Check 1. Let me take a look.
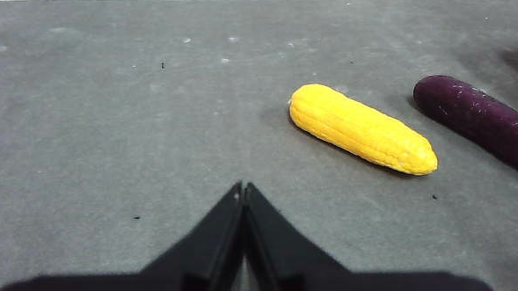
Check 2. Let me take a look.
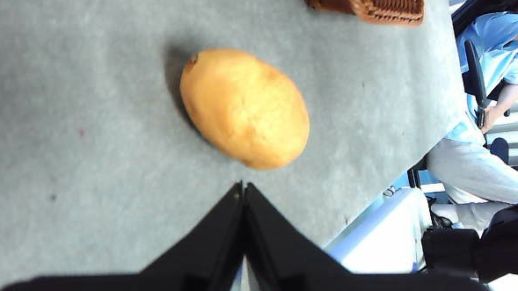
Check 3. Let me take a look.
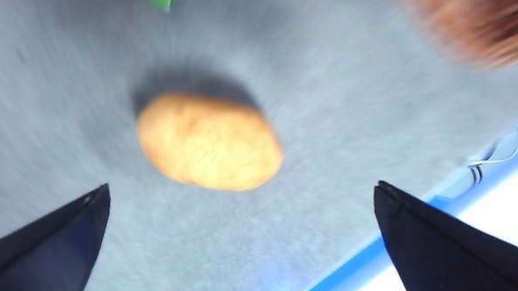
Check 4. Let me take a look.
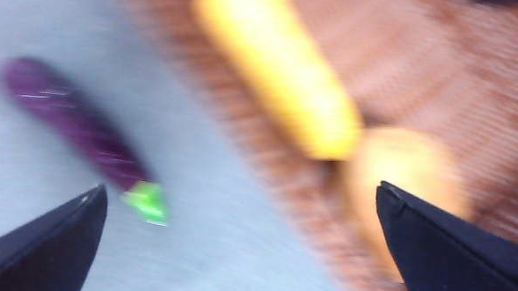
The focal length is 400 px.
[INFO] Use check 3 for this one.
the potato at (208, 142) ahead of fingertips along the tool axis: 4 in.
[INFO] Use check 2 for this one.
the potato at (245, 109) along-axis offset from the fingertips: 4 in.
